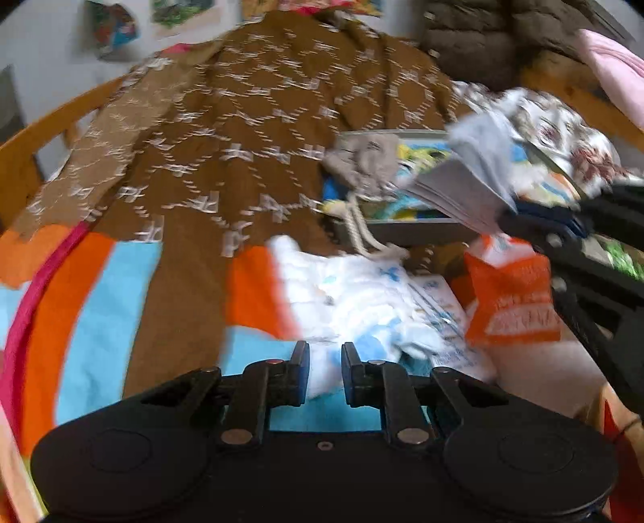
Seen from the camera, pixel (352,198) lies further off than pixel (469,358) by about 9.4 centimetres.
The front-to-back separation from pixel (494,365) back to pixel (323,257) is 7.7 centimetres.
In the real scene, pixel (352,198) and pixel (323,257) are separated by 7.0 centimetres, point to point.
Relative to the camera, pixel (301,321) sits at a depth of 19.9 centimetres.
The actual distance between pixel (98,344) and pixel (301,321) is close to 14.5 centimetres.
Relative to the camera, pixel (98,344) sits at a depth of 15.9 centimetres.
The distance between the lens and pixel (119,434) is 5.0 centimetres.
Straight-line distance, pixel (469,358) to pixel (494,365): 2.1 centimetres.
